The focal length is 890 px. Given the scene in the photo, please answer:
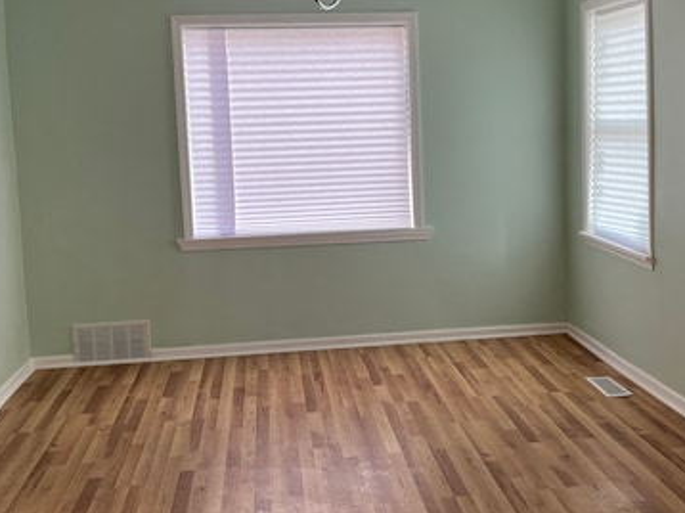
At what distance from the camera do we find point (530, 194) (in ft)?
18.8

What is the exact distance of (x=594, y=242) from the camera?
17.3ft

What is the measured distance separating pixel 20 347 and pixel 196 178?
55.6 inches

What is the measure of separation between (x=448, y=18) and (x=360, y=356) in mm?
2170

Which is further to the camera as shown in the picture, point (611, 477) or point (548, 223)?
point (548, 223)

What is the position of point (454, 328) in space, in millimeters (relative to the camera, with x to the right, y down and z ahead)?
(729, 463, 5797)

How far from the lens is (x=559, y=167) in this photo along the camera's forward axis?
5706mm

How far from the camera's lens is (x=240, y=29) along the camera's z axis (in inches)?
212

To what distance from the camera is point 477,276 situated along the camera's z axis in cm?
576

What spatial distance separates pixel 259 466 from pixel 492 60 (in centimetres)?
301

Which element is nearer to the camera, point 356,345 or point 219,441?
point 219,441

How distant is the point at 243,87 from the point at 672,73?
255 centimetres

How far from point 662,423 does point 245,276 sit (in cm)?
265

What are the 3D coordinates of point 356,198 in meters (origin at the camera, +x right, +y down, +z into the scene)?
(0.09, -0.37, 5.63)

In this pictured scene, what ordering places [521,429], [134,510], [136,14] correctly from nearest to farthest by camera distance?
[134,510], [521,429], [136,14]

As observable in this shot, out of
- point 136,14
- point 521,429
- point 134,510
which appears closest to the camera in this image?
point 134,510

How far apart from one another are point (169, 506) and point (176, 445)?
2.22ft

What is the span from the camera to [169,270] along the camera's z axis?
18.3 feet

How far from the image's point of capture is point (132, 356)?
18.4ft

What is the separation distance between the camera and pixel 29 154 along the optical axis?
5376 millimetres

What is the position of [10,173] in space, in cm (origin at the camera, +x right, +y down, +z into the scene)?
(-192, -49, 528)

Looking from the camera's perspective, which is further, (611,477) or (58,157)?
(58,157)

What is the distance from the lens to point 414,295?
574 centimetres
